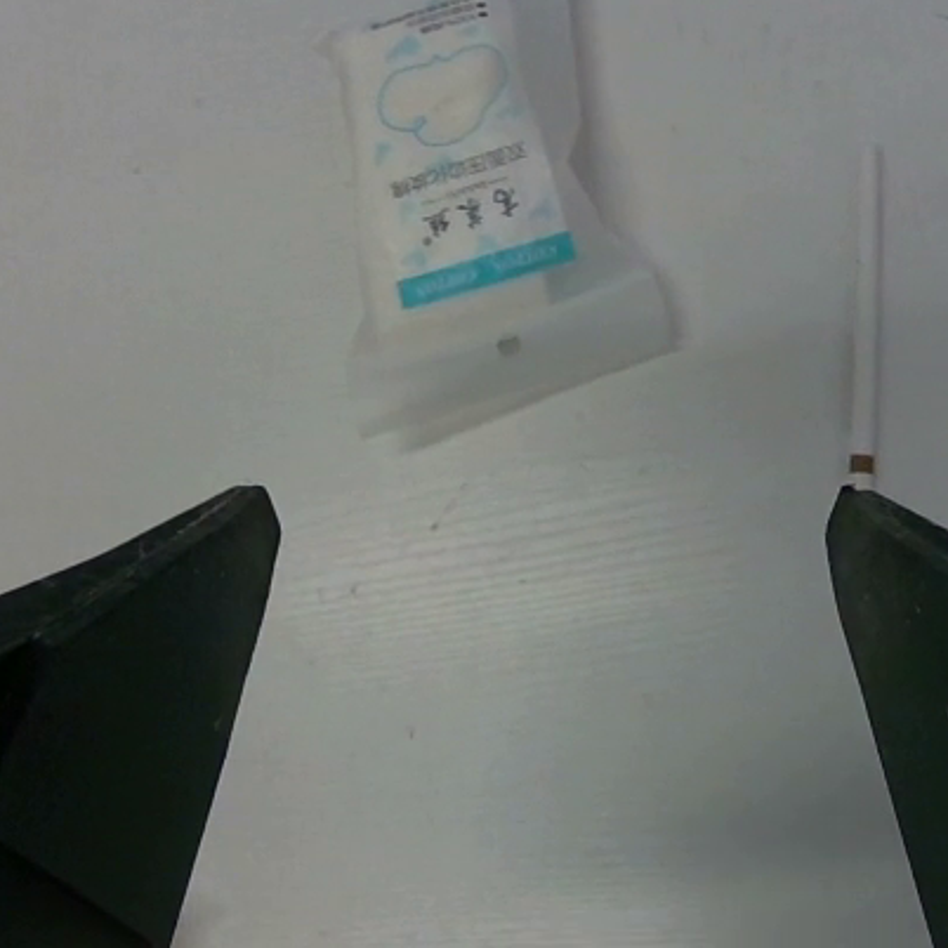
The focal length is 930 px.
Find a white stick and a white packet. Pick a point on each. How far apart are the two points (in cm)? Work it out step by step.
White stick: pixel (871, 180), depth ≈ 32.8 cm
White packet: pixel (503, 298), depth ≈ 31.0 cm
Gap in the image plane ≈ 13.6 cm
Depth gap = 32.8 − 31.0 = 1.8 cm
Total distance = √(gap in the image plane² + depth gap²) = √(13.6² + 1.8²) = 13.7 cm
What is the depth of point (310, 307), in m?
0.354
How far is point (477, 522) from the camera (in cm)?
32.1
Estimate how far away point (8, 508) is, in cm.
35.4
